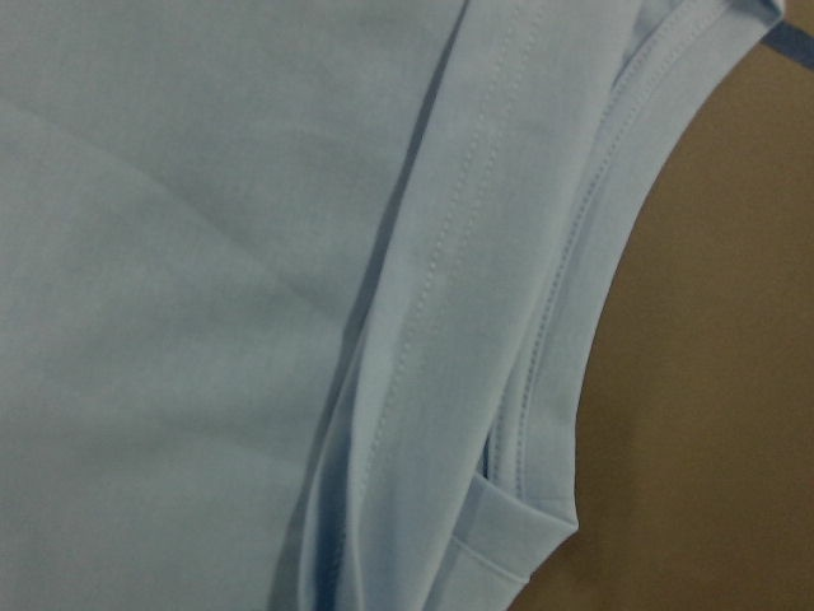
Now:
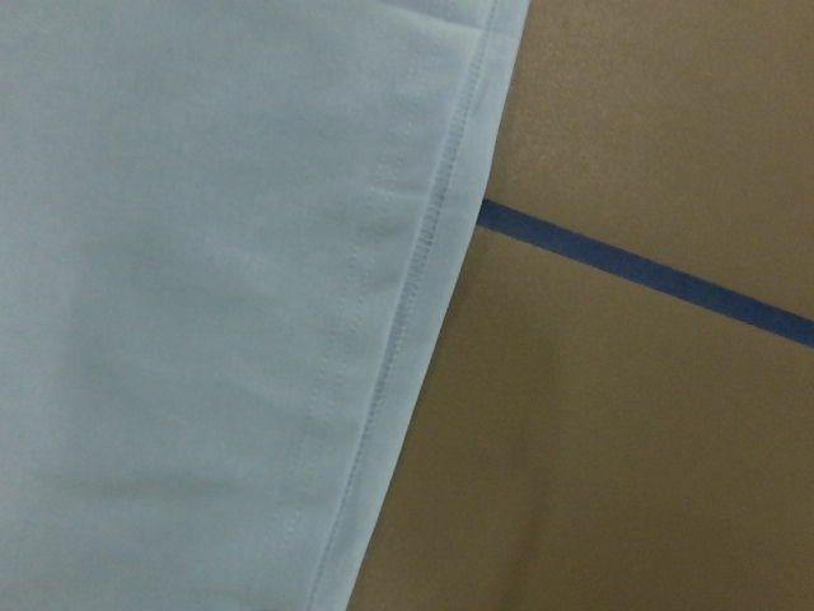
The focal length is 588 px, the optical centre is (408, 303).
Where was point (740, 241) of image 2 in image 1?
out of view
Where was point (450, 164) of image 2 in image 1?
out of view
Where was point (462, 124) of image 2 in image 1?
out of view
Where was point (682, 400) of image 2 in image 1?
out of view
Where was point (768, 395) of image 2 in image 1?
out of view
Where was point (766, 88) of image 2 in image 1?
out of view
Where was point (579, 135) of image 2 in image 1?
out of view
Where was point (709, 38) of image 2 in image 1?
out of view
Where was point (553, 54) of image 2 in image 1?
out of view
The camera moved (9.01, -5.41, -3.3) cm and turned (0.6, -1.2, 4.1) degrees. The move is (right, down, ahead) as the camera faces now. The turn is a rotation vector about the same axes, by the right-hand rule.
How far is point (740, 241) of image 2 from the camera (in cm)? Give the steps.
Match in image 1: out of view, so can't triangulate
Depth by eye ≈ 22.5 cm
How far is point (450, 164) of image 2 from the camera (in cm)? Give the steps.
Match in image 1: out of view, so can't triangulate
Depth by eye ≈ 20.6 cm
